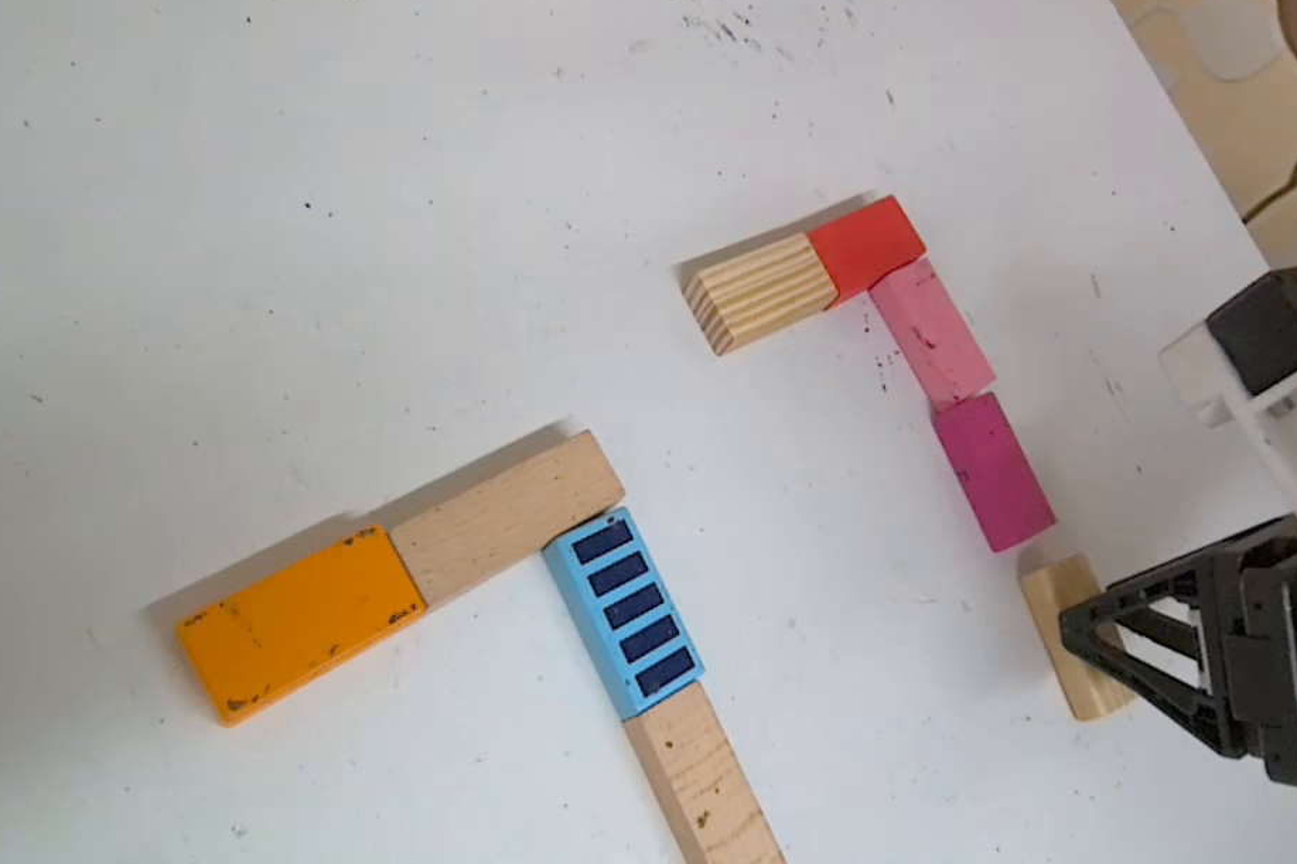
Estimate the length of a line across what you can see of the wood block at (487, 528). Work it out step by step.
Real size ≈ 7.1 cm
Endpoints: (408, 570), (608, 465)
Size in the image = √((608 − 408)² + (570 − 465)²) = 226 px
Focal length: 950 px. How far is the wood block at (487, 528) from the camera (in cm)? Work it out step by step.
Distance = focal length × real size ÷ size in the image = 950 × 7.1 ÷ 226 = 29.8 cm
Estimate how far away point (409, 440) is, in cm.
29.9
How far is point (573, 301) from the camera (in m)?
0.345
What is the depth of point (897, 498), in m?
0.384
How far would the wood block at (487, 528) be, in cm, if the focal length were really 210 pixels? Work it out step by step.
Distance = focal length × real size ÷ size in the image = 210 × 7.1 ÷ 226 = 6.6 cm
